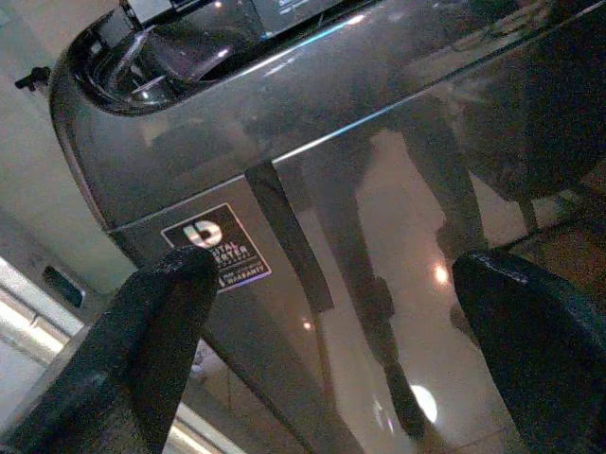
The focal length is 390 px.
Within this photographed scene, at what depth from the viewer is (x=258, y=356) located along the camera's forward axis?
0.996 ft

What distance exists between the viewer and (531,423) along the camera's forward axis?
7.4cm

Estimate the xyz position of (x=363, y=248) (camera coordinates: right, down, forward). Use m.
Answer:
(0.038, 0.013, 0.257)

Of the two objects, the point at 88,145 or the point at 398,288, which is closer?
the point at 88,145

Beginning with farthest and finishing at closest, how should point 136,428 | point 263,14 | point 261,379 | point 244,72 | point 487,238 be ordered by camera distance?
point 263,14
point 261,379
point 487,238
point 244,72
point 136,428

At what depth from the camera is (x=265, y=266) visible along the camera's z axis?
0.251 m

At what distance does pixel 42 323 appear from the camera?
189 mm

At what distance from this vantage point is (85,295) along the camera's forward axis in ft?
0.725

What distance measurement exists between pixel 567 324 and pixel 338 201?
0.175 meters

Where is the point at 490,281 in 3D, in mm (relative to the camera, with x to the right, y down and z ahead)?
(41, 12, 85)

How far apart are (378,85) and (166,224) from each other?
14.4 centimetres

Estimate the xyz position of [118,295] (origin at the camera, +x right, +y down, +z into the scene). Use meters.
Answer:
(-0.036, 0.013, 0.074)

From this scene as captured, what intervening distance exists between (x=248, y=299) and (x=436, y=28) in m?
0.198

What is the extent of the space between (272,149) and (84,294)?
0.137 metres

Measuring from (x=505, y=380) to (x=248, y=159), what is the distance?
0.166 meters

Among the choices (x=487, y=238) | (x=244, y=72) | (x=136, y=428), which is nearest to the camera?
(x=136, y=428)

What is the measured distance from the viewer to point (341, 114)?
0.207m

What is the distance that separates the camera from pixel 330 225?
0.794 feet

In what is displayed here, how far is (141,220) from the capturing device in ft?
0.736

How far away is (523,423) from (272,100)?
17.3 centimetres

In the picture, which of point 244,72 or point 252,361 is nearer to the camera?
point 244,72

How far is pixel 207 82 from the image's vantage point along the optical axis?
202mm

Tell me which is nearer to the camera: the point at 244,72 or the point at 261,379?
the point at 244,72
